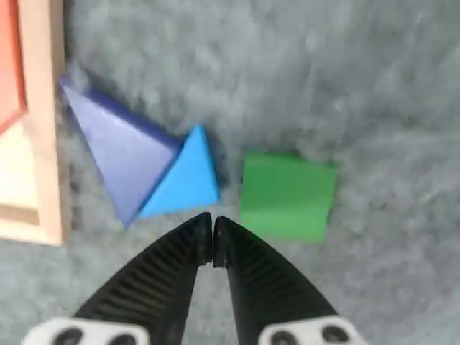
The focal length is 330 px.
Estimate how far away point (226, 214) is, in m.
0.150
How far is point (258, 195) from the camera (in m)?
0.134
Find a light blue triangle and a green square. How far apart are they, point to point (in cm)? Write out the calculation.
Light blue triangle: at (189, 187), depth ≈ 13.3 cm
Green square: at (288, 190), depth ≈ 13.3 cm
Difference across the image ≈ 4.0 cm
Depth difference = 13.3 - 13.3 = 0.0 cm
Straight-line distance = √(difference across the image² + depth difference²) = √(4.0² + 0.0²) = 4.0 cm
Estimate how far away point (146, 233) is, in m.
0.157
